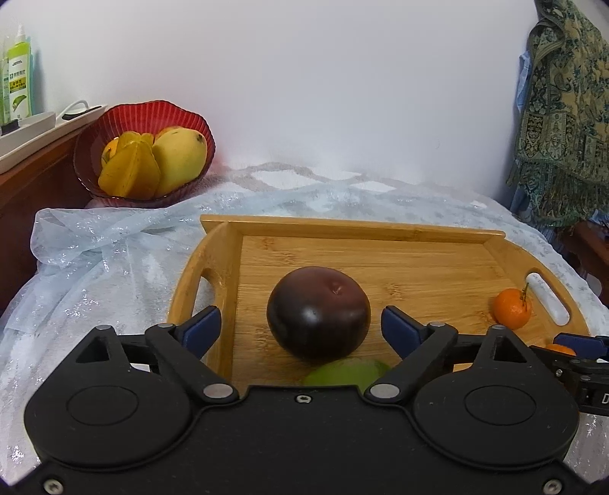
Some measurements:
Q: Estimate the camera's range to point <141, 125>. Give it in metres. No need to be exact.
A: Maybe 0.39 metres.
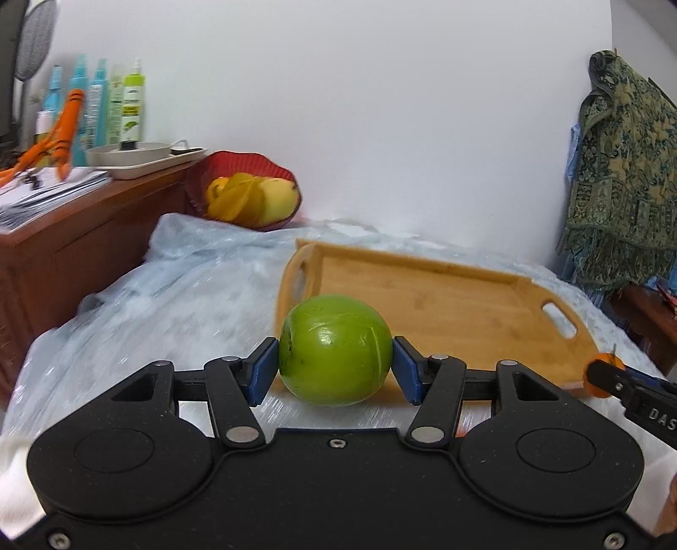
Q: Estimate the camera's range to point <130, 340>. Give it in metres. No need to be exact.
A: Maybe 0.25 metres.
